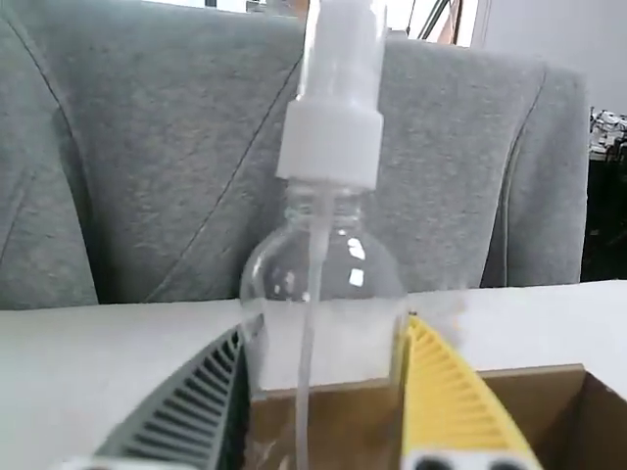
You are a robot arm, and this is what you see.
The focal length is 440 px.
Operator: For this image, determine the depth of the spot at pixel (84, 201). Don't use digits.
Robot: Thirty-two centimetres
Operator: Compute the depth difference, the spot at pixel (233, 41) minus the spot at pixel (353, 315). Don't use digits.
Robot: Nineteen centimetres
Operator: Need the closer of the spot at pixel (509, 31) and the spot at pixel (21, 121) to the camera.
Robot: The spot at pixel (21, 121)
